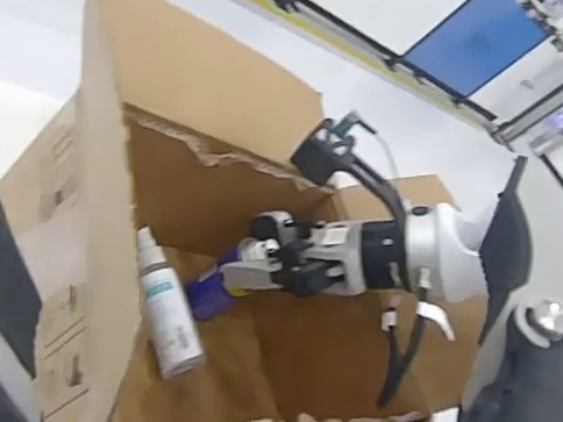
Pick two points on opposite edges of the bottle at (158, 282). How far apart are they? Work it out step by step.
True span ≈ 14.0 cm
Edges: (143, 227), (184, 371)
Span in pixels = √((184 - 143)² + (371 - 227)²) = 150 px
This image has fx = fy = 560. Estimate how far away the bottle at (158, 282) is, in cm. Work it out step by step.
Distance from the camera = focal length × true span / span in pixels = 560 × 14.0 / 150 = 52.3 cm
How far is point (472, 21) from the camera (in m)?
4.522
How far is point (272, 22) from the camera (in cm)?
327.1
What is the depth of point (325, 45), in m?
3.765
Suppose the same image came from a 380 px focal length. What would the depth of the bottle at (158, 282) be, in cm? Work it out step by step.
Distance from the camera = focal length × true span / span in pixels = 380 × 14.0 / 150 = 35.5 cm
